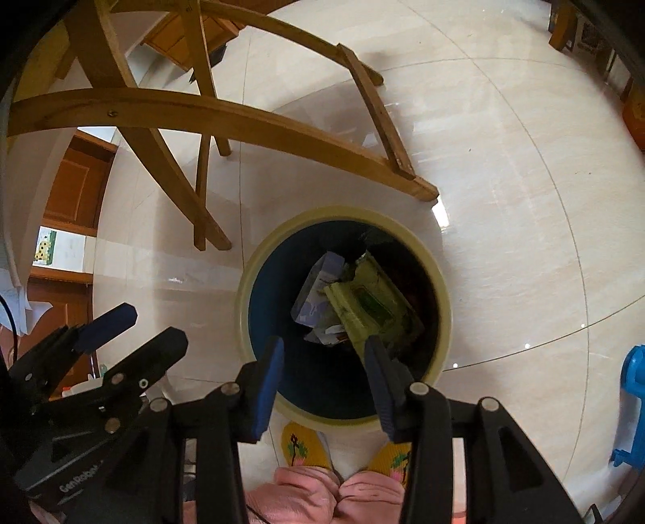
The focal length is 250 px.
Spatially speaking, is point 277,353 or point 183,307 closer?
point 277,353

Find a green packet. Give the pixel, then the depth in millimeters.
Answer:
[371, 300], 328 millimeters

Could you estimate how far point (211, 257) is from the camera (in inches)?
25.32

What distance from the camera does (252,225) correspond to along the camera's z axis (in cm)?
59.3

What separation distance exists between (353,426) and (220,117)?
0.316 m

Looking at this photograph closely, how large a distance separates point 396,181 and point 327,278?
0.587 ft

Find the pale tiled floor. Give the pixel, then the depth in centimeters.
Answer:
[504,181], 37.2 centimeters

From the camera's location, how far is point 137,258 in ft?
2.785

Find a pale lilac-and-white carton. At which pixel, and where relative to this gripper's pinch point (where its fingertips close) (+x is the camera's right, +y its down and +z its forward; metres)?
[319,290], offset (-0.007, -0.019, 0.206)

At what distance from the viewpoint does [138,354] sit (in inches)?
3.43

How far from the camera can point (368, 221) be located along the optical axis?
23.3 centimetres

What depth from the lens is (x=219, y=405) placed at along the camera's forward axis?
6.6cm

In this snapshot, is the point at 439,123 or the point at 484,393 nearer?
the point at 484,393

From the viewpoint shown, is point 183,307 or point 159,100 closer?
point 159,100

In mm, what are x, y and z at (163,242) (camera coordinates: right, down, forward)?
(-586, -131, 762)

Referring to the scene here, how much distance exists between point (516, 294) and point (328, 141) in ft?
1.352

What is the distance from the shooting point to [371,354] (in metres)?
0.102

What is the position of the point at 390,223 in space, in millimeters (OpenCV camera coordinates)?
(63, -50, 220)

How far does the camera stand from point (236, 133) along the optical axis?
19.6cm

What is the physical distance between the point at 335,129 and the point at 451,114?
0.954 feet
